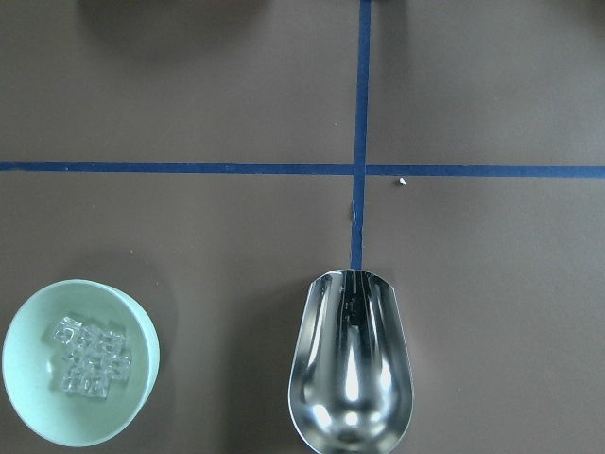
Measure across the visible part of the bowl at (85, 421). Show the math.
Real size ≈ 13.8 cm
Edges: (37, 434), (118, 289)
Size in pixels = √((118 - 37)² + (434 - 289)²) = 166 px
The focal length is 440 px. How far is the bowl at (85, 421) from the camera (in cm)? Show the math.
Distance = focal length · real size / size in pixels = 440 · 13.8 / 166 = 36.6 cm
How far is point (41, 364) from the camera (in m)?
0.397
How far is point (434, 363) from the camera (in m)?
0.374
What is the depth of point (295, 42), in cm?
40.7
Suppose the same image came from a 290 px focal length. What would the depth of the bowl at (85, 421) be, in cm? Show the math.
Distance = focal length · real size / size in pixels = 290 · 13.8 / 166 = 24.1 cm
